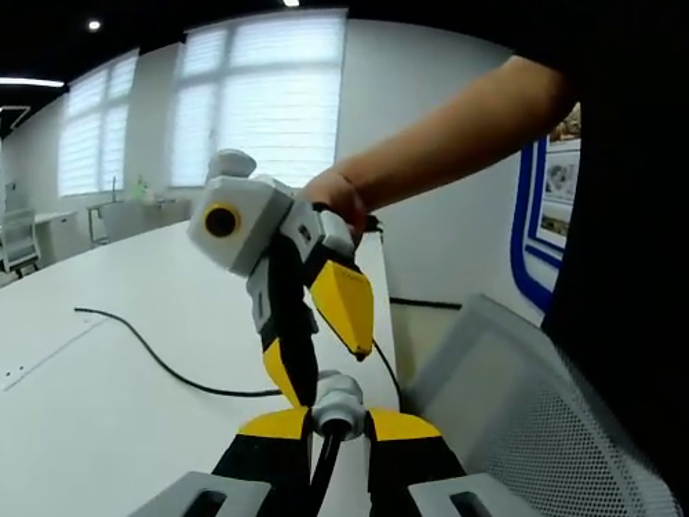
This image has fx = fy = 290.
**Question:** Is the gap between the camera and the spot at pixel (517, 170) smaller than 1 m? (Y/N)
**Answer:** N

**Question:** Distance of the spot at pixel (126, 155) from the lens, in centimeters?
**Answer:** About 260.2 cm

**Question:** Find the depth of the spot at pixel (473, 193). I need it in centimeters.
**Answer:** About 222.1 cm

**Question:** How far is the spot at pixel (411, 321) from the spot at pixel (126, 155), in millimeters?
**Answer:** About 3620 mm

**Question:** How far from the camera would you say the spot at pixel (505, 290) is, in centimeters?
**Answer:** About 219.4 cm

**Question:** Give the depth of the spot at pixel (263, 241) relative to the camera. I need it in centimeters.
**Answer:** About 21.5 cm

